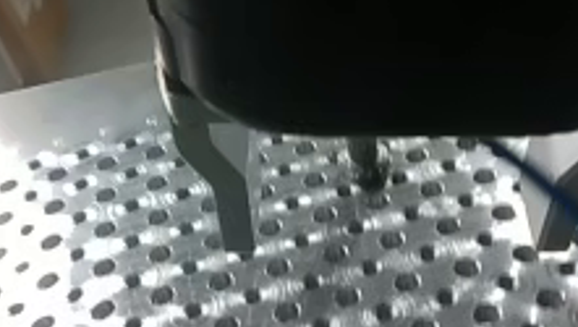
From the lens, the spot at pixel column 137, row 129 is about 339 mm away.
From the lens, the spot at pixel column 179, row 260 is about 275 mm away.
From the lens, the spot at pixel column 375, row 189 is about 285 mm away.
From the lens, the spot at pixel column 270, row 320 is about 248 mm away.
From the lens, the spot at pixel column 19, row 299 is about 275 mm away.
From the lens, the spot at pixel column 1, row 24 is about 1431 mm away.
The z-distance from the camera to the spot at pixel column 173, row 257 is 277 mm.
